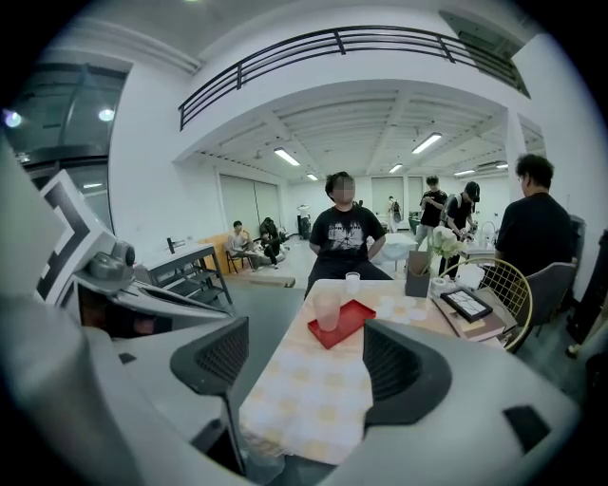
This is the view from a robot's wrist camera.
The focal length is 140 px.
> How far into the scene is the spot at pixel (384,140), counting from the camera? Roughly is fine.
2.4 metres
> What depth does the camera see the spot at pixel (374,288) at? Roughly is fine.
0.6 metres
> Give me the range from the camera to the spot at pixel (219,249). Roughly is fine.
2.8 metres
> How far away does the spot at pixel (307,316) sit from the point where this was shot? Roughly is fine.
0.4 metres
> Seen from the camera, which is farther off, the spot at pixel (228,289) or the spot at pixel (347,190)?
The spot at pixel (228,289)
